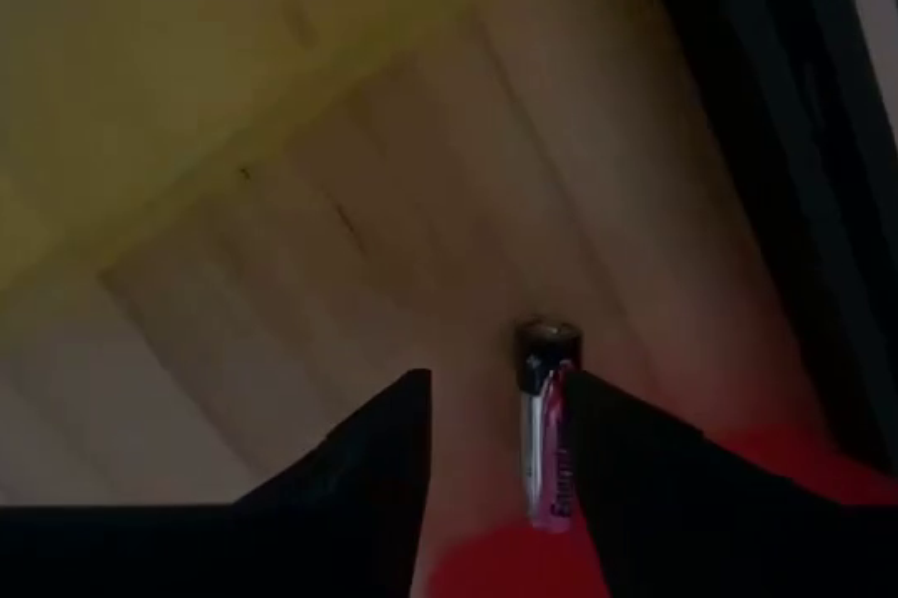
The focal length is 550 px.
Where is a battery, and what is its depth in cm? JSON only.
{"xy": [548, 339], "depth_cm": 11.9}
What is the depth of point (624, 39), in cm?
11.0
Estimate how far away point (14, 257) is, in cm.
11.8
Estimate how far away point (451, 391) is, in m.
0.131
